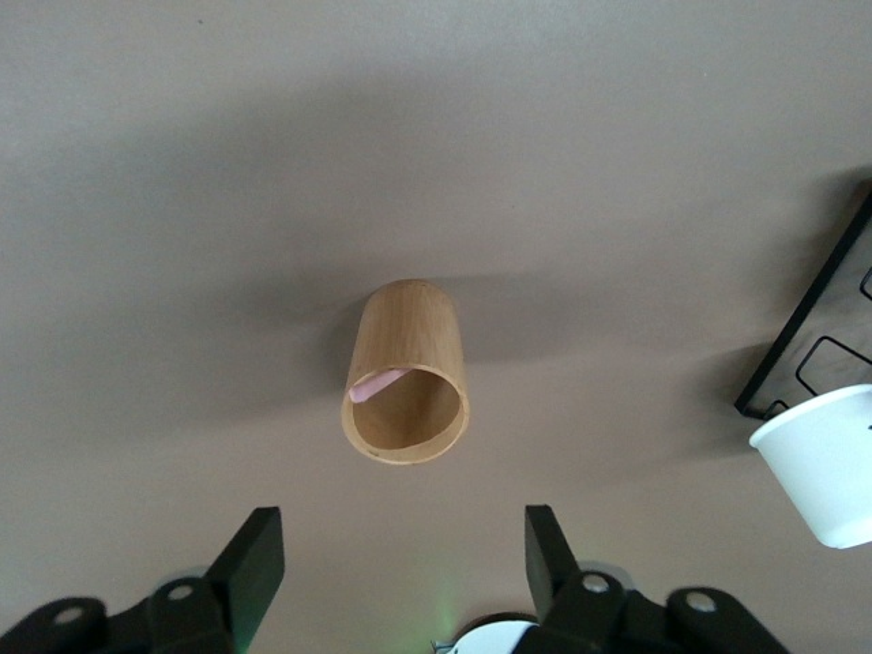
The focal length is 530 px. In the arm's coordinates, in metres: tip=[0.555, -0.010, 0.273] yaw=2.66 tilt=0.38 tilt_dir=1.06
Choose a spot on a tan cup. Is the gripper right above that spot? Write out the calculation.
Tan cup: pixel (413, 418)
Where the gripper would land: (424, 237)
Gap right in the image ~ -0.009 m
Gap up in the image ~ -0.120 m
Image right, in the arm's axes = (cos(yaw), sin(yaw)) = (cos(2.66), sin(2.66)) = (-0.886, 0.463)
Image up, in the arm's axes = (-sin(yaw), cos(yaw)) = (-0.463, -0.886)
Move = gap right * image right + gap up * image up = -0.009 * (-0.886, 0.463) + (-0.120) * (-0.463, -0.886) = (0.064, 0.102) m
Target = tip + move = (0.555, -0.010) + (0.064, 0.102) = (0.619, 0.092) m
Distance to move = sqrt(0.064**2 + 0.102**2) = 0.120 m
Lined up (within 0.02 m)? 0.120 >= 0.02, so no
